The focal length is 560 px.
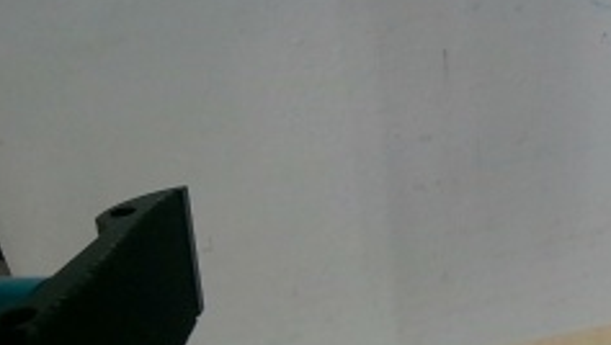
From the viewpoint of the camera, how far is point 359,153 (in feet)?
0.96

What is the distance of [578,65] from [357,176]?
131 millimetres

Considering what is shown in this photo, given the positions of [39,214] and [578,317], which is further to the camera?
[578,317]

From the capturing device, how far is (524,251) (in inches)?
12.36

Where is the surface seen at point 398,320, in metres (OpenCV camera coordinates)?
(0.056, 0.088, 0.330)

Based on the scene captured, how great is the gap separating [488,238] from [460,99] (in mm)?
85

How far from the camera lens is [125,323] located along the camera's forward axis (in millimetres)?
82

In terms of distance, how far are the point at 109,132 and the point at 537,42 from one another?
0.22 m

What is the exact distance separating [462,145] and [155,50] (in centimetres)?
16.0

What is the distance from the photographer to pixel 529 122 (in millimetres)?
287

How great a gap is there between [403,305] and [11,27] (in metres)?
0.24

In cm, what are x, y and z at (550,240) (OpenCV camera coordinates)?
(14.4, 4.0, 31.2)

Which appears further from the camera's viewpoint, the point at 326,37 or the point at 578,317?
the point at 578,317

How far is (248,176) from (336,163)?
46mm

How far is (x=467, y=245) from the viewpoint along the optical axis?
31.2cm

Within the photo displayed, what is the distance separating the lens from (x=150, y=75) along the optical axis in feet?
0.93

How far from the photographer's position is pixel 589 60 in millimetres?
276

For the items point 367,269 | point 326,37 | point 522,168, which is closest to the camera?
point 326,37

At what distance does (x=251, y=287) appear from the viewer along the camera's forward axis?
321 mm

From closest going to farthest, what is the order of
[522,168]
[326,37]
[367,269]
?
[326,37]
[522,168]
[367,269]

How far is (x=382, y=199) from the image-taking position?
30.3 centimetres

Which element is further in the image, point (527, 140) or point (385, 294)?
point (385, 294)

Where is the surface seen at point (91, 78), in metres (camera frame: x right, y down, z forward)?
(-0.099, -0.044, 0.283)
